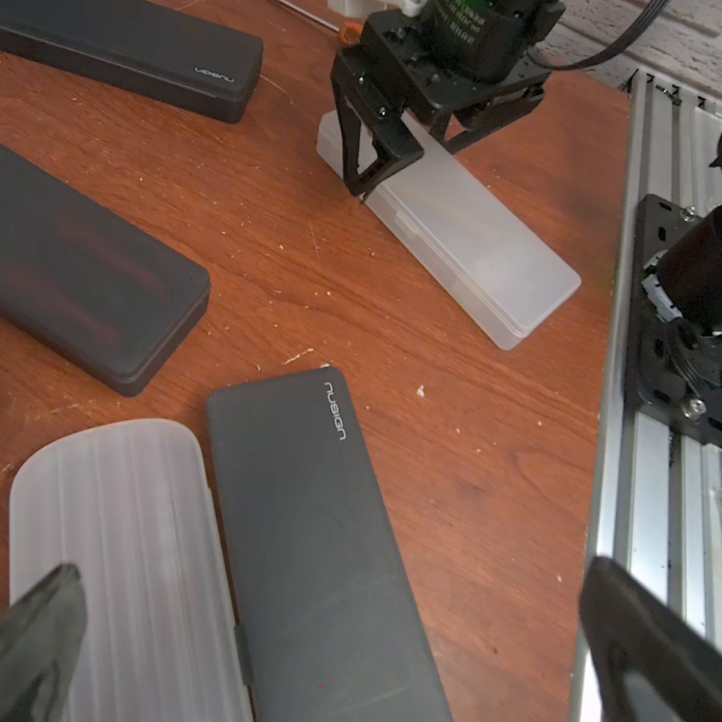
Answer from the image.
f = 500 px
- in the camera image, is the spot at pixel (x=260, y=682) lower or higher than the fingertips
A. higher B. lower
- B. lower
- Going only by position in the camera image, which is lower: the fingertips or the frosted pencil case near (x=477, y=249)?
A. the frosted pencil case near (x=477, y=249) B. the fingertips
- B. the fingertips
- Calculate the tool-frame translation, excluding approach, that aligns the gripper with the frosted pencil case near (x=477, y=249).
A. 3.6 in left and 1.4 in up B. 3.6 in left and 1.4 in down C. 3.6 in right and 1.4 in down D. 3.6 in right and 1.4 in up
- C. 3.6 in right and 1.4 in down
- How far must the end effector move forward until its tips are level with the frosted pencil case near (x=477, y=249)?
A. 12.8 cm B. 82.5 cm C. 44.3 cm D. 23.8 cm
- D. 23.8 cm
